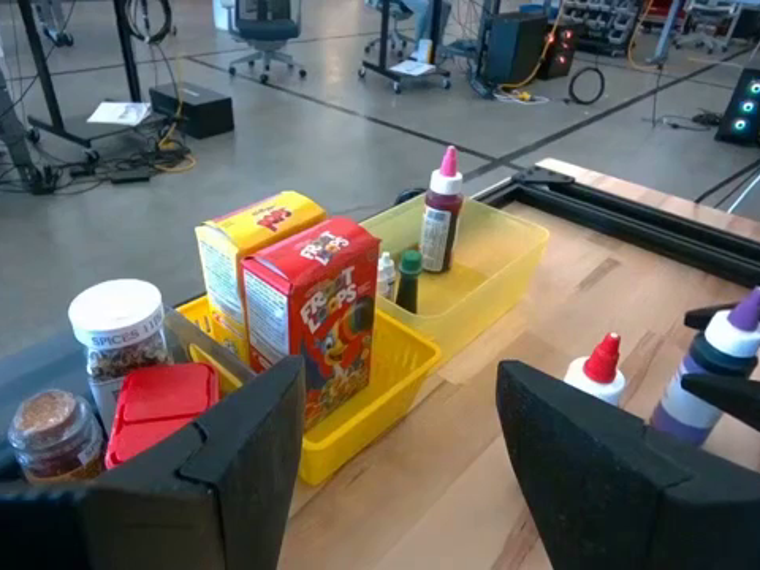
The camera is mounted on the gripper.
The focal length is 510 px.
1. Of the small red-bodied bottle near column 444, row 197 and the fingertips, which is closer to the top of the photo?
The small red-bodied bottle near column 444, row 197 is nearer the top of the photo than the fingertips.
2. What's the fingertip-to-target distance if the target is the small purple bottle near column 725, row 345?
268 mm away.
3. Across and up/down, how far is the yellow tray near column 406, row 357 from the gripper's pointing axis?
To line the gripper up with the yellow tray near column 406, row 357 in its own frame, it should move 22 mm to the right and 103 mm down.
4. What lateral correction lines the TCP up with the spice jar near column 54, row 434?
From here, 161 mm to the left.
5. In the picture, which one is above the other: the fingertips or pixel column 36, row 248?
Pixel column 36, row 248 appears above the fingertips in the picture.
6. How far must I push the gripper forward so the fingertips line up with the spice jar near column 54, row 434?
The spice jar near column 54, row 434: 117 mm.
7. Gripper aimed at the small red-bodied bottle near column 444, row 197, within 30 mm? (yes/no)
No.
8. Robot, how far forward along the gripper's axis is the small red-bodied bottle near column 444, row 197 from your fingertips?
That'd be 358 mm.
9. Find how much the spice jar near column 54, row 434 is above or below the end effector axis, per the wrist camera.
99 mm down.
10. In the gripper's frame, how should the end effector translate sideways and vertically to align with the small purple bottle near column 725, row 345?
It's 199 mm to the right and 73 mm down in the gripper's frame.
